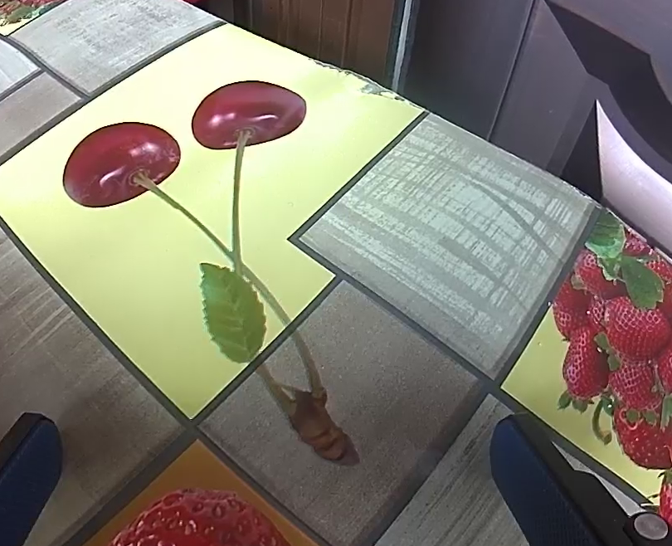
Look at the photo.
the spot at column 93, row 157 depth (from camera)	6.1 in
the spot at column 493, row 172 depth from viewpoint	6.3 in
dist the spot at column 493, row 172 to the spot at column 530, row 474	3.9 in
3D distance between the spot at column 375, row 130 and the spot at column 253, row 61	2.4 in
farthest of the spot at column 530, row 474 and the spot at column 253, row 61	The spot at column 253, row 61
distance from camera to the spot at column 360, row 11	12.0 in
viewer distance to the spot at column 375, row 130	6.5 in
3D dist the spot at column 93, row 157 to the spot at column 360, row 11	8.8 in
